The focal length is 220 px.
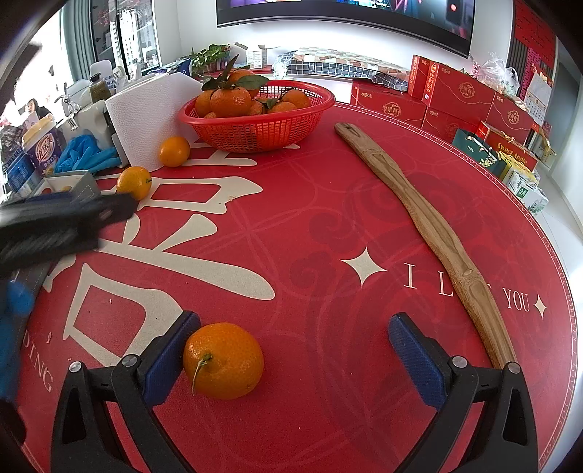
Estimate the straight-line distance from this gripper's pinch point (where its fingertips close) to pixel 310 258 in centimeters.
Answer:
3.3

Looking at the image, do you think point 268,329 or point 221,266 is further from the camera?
point 221,266

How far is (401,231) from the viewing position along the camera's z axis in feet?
0.494

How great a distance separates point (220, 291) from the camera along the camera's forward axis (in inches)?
4.84

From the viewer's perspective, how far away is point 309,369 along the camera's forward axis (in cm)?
9.9

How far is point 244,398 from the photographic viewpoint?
89 mm

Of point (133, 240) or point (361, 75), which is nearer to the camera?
point (133, 240)

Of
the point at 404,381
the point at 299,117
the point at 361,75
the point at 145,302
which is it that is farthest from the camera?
the point at 361,75

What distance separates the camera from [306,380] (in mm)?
95

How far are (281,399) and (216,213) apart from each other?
0.429ft

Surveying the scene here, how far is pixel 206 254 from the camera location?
0.138 metres

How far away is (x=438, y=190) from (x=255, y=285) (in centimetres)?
19.1

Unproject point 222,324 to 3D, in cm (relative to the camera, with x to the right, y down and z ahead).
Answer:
(-3.1, 3.3, 9.0)

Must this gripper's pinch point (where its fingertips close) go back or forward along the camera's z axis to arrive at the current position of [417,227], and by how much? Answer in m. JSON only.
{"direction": "forward", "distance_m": 0.019}

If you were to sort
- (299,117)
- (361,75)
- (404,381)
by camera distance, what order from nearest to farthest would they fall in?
(404,381)
(299,117)
(361,75)

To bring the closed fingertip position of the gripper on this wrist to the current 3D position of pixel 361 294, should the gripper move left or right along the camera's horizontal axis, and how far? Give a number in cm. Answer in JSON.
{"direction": "right", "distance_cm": 3.7}

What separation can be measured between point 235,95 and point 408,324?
0.223 meters

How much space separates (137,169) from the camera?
0.511 feet

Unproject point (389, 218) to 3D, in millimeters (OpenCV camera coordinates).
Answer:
(72, -23, 158)

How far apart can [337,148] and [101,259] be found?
24.9 centimetres

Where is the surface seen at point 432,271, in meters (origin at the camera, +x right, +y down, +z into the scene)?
(0.093, 0.015, 0.131)

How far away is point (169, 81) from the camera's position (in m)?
0.159

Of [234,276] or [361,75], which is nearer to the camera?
[234,276]

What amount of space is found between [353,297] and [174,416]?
0.119m

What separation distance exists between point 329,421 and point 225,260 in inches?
4.31

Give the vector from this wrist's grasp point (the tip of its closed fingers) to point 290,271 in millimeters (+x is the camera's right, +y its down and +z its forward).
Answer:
(-3, -23, 2)

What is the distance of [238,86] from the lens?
178 millimetres
